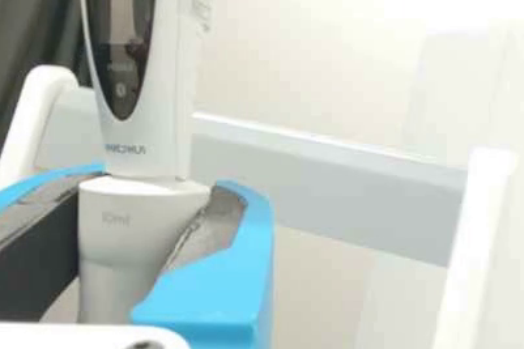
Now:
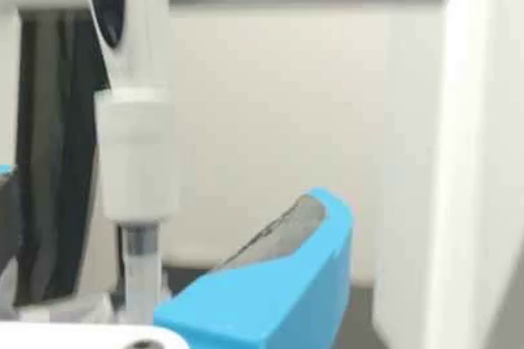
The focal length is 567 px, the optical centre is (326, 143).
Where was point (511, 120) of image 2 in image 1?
[486, 337]
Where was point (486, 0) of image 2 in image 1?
[479, 282]
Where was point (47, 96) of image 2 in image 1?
hidden
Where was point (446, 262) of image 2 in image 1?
out of view
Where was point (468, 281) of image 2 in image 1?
out of view
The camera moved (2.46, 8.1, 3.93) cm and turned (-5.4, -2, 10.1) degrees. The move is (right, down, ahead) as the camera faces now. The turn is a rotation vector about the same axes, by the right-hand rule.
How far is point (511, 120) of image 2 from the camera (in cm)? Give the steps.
Same point in image 1: (486, 337)
Lens distortion: small
With the camera's turn undone = (486, 337) rotated by (5.4, 2, -10.1) degrees = (530, 249)
Parallax in y = 249 − 120 = 129 px
Pixels from centre = 249 − 143 = 106 px
Depth = (focal length × move down − pixels from centre × move ahead) / parallax = (567 × 8.1 − 106 × 3.93) / 129 = (4592.7 − 416.58) / 129 = 4176.12 / 129 = 32.4 cm
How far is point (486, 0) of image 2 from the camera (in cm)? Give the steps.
Same point in image 1: (479, 282)
Lens distortion: small
With the camera's turn undone = (479, 282) rotated by (5.4, 2, -10.1) degrees = (515, 198)
Parallax in y = 198 − 0 = 198 px
Pixels from centre = 198 − 143 = 55 px
Depth = (focal length × move down − pixels from centre × move ahead) / parallax = (567 × 8.1 − 55 × 3.93) / 198 = (4592.7 − 216.15) / 198 = 4376.55 / 198 = 22.1 cm
